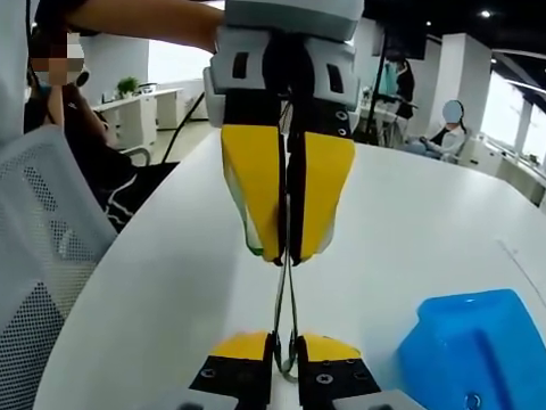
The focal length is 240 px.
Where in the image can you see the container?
(502, 346)

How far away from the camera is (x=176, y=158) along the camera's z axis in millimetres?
2587

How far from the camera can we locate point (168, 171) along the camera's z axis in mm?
895

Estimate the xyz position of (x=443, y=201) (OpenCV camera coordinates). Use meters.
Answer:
(0.325, -0.015, 0.381)

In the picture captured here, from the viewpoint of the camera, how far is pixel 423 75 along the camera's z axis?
330.2 cm

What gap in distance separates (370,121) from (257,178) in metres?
2.051

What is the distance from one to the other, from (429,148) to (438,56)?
308.8 centimetres

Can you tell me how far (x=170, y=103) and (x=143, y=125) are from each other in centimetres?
94.5

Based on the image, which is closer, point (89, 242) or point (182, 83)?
point (89, 242)

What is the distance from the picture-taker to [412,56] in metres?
1.285

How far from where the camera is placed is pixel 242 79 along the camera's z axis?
9.7 centimetres

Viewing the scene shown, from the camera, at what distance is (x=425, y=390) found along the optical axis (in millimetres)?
92

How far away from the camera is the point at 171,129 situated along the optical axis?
385.2 cm

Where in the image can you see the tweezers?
[283, 290]

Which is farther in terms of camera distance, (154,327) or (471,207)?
(471,207)

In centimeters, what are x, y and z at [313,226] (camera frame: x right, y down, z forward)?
(1.5, 0.8, 8.6)

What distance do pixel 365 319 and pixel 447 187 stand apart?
454 millimetres

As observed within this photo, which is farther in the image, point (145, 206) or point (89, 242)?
point (145, 206)

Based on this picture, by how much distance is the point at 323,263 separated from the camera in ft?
0.743
